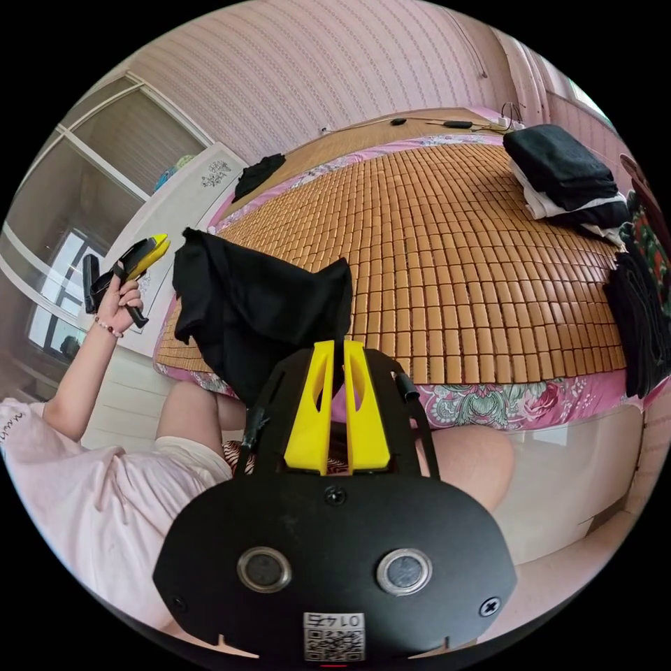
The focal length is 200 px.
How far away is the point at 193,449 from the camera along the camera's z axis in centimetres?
33.1

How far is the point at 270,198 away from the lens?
2.766 ft

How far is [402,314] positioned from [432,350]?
0.079 m

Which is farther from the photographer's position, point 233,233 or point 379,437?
point 233,233

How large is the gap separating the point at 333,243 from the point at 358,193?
227mm

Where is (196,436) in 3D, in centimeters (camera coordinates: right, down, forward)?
(-34.5, 23.0, 38.0)

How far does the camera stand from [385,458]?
0.058m

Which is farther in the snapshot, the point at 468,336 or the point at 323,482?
the point at 468,336

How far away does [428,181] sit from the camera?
409 millimetres

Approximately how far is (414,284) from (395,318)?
7.2 cm

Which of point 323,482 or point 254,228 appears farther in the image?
point 254,228

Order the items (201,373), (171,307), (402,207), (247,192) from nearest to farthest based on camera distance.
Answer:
(402,207), (201,373), (171,307), (247,192)

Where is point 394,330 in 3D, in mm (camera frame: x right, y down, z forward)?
(95, -21, 313)

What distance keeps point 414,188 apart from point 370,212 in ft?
0.494

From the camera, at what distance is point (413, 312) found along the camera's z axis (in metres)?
0.308

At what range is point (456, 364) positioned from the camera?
0.253 metres

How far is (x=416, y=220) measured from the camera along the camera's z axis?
0.372m

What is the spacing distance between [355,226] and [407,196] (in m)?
0.170

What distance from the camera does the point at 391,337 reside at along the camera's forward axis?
31.0 cm

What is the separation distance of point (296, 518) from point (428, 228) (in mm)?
472

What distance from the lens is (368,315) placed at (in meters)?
0.346

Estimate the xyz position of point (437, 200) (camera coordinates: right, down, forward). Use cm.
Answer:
(25.3, -35.4, 37.5)

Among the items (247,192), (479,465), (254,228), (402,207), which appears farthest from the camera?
(247,192)
